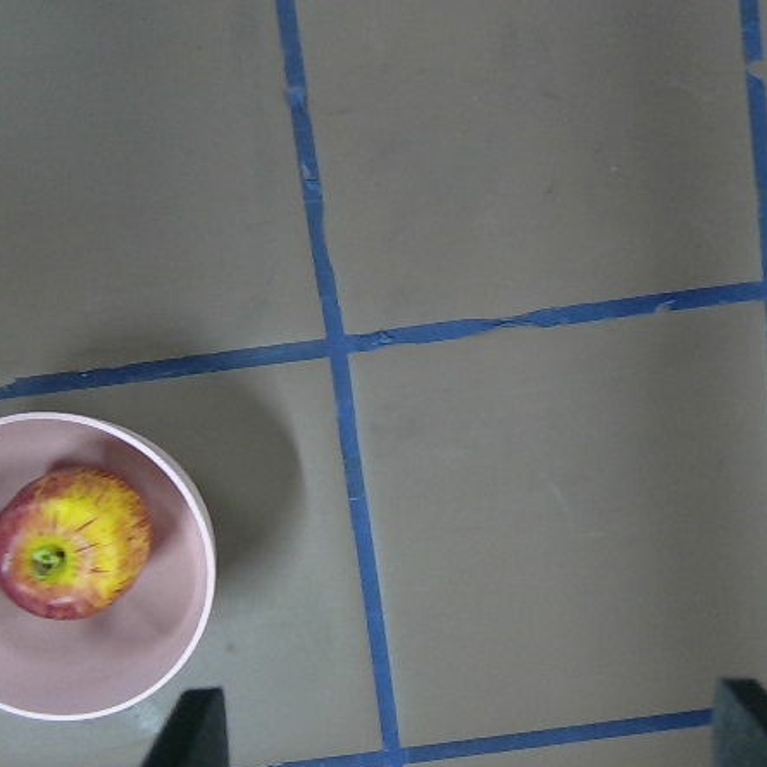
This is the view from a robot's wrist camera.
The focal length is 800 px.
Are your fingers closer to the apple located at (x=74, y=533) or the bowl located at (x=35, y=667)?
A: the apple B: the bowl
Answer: A
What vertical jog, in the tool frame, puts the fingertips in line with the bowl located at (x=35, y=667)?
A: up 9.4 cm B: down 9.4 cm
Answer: B
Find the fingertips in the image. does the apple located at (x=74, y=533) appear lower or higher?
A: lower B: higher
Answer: B
